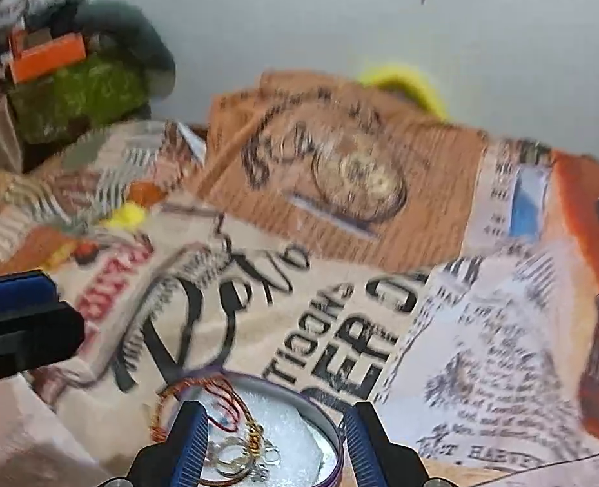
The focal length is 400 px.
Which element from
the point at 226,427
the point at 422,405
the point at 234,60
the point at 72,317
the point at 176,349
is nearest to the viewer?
the point at 72,317

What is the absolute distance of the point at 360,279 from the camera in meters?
0.313

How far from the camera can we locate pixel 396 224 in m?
0.493

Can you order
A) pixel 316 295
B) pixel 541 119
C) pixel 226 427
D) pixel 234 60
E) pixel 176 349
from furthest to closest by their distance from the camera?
pixel 234 60 → pixel 541 119 → pixel 316 295 → pixel 176 349 → pixel 226 427

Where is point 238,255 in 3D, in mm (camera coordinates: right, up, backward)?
(-57, -11, -372)

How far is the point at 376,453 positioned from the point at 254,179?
0.434 metres

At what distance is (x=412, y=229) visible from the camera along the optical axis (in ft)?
1.613

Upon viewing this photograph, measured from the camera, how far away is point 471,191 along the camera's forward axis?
1.822 feet

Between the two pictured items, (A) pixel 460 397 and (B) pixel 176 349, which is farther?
(B) pixel 176 349

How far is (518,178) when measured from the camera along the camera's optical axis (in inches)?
22.80

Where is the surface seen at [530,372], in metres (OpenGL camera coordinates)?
(0.166, -0.083, -0.237)

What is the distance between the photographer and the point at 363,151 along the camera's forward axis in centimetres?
52.8

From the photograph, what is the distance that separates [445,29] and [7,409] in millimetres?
1347

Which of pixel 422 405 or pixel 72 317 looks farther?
pixel 422 405

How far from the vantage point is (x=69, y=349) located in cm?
10.3

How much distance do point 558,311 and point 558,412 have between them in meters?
0.132

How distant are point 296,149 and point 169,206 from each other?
0.177 meters

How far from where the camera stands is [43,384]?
0.230 m

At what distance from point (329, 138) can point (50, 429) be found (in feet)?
1.491

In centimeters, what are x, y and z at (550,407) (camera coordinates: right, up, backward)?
(17.2, -10.1, -21.3)

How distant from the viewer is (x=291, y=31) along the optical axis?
1262 mm

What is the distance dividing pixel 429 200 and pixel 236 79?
1.172m
